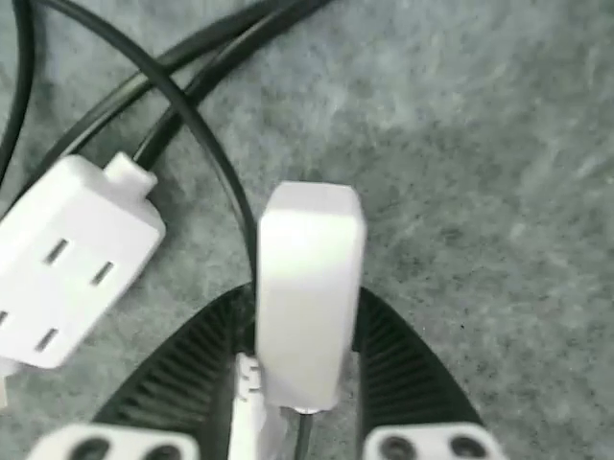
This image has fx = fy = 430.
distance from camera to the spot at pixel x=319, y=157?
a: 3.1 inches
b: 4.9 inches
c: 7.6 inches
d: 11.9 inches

b

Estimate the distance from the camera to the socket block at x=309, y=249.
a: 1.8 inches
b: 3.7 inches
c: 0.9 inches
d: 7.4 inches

b

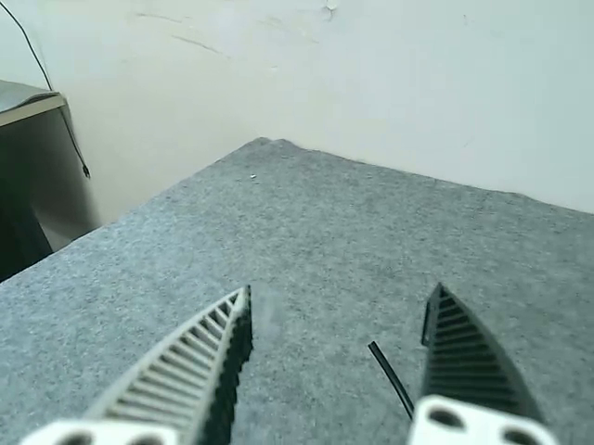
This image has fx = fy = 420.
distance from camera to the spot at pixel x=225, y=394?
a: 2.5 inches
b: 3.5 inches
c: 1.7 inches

b

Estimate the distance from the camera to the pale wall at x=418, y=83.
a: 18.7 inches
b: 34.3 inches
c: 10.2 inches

a

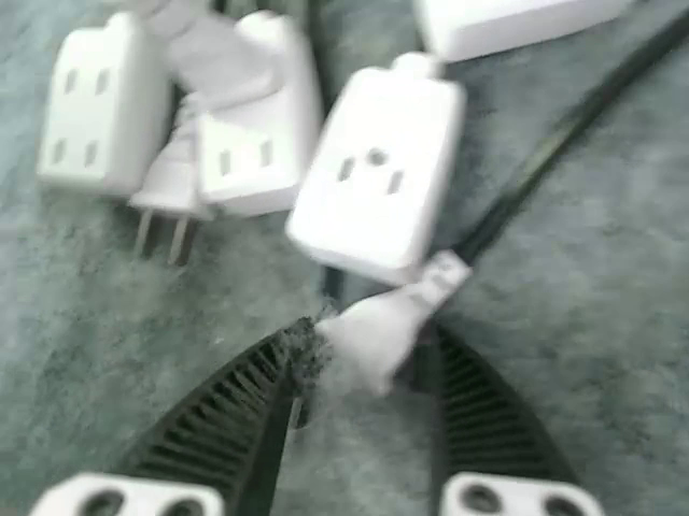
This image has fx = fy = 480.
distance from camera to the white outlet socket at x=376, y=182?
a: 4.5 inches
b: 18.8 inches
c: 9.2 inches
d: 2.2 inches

a

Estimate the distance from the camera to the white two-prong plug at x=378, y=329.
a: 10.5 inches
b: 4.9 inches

b

